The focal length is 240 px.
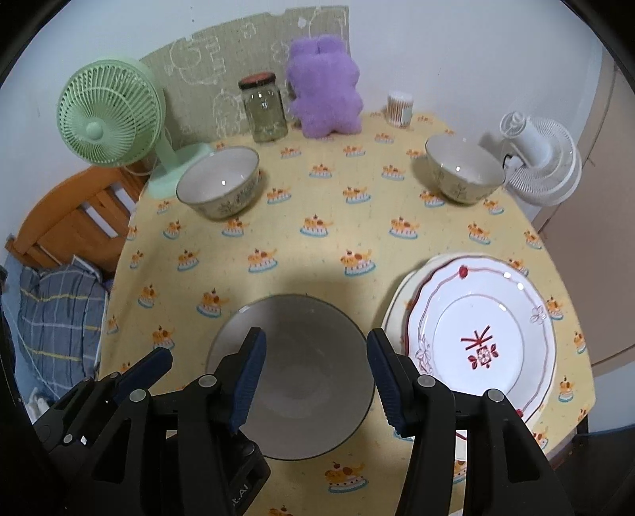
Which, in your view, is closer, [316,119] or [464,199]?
[464,199]

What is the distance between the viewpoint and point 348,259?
285mm

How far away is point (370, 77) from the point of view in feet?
1.351

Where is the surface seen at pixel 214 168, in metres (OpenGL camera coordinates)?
(-0.156, 0.161, -0.334)

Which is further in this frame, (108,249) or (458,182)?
(108,249)

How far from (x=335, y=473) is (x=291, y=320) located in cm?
15.5

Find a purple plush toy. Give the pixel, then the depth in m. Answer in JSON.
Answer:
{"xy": [324, 87], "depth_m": 0.348}

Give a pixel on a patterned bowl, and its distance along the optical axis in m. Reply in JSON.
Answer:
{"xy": [218, 183], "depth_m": 0.341}

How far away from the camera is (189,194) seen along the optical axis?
0.309 meters

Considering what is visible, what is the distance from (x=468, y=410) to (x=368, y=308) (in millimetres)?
191

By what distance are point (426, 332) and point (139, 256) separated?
417 millimetres

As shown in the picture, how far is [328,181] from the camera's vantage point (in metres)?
0.358

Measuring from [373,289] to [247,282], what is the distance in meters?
0.146

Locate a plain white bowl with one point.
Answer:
[302, 381]

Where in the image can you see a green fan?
[111, 115]

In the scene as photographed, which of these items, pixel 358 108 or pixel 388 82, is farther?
pixel 388 82

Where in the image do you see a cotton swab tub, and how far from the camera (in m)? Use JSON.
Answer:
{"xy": [401, 107], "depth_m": 0.398}

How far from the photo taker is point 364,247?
0.291 meters

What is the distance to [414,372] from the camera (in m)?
0.081

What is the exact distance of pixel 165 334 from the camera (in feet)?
0.846

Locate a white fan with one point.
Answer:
(542, 159)

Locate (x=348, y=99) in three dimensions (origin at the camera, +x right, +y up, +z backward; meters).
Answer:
(0.061, 0.315, -0.364)

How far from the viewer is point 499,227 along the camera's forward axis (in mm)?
287
